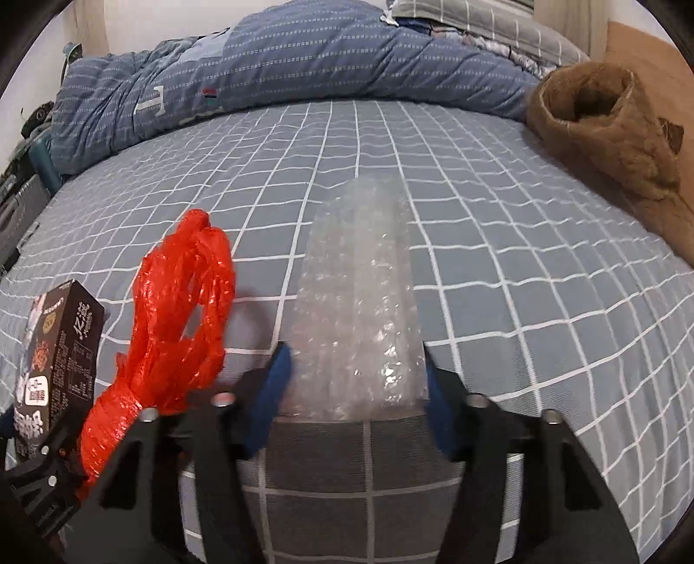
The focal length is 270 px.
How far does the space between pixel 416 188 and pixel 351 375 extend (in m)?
0.203

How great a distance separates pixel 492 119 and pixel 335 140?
40.6 centimetres

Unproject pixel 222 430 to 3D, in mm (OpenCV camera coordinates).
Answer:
(-37, 41, 60)

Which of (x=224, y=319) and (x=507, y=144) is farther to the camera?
(x=507, y=144)

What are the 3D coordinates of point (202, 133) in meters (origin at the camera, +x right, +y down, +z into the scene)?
(-0.328, -0.325, 0.446)

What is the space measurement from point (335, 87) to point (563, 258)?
0.552 m

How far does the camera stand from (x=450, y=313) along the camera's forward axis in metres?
0.151

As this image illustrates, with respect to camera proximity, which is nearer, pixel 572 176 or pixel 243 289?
pixel 243 289

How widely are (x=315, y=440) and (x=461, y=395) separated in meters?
0.071

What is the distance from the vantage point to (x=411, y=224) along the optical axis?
209mm

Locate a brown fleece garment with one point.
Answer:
(607, 126)

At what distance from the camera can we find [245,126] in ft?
1.415

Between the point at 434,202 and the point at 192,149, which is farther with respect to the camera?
the point at 192,149

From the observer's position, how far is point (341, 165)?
291 mm

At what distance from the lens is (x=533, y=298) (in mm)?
156

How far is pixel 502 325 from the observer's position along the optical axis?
144 millimetres

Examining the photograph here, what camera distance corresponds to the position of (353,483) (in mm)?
95

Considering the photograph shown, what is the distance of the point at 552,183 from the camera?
10.91 inches
